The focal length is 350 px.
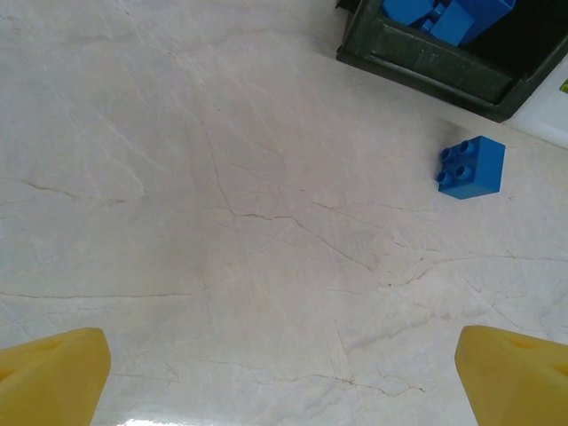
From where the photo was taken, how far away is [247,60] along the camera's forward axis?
8.20 inches

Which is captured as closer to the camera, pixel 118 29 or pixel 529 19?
pixel 118 29

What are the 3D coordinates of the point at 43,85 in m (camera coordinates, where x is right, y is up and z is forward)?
(-0.121, 0.066, 0.177)

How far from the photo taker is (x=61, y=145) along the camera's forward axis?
6.93 inches

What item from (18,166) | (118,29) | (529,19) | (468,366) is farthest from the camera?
(529,19)

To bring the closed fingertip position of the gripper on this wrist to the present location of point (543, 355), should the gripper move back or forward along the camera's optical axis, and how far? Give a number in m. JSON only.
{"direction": "back", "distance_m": 0.021}

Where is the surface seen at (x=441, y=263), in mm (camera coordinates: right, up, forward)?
(107, -32, 229)

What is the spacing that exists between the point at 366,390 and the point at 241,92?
0.19 m

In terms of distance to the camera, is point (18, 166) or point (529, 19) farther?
point (529, 19)

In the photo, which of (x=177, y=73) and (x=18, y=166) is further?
(x=177, y=73)

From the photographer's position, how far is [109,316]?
0.568 ft

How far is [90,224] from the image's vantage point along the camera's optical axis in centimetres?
17.6

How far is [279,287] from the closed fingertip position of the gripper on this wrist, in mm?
105

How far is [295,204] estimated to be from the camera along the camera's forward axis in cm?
20.6

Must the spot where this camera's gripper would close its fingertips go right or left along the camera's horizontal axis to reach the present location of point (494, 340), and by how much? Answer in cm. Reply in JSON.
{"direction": "right", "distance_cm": 4.9}

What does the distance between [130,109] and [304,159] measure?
0.332 ft

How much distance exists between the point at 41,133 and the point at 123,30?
7.2cm

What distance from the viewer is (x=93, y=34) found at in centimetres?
18.6

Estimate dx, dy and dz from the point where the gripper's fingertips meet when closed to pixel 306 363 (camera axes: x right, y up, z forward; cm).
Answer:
(1.5, -5.0, 10.4)

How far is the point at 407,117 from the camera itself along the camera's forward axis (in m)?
0.23

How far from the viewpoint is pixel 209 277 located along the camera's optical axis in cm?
18.8

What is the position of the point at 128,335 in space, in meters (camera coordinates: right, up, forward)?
(-0.076, -0.061, 0.174)

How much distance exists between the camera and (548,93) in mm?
206

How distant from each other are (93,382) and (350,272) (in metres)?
0.15

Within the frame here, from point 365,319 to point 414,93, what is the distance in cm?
15.5

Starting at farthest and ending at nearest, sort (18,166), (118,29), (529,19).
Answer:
(529,19) → (118,29) → (18,166)

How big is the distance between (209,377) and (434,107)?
0.22 meters
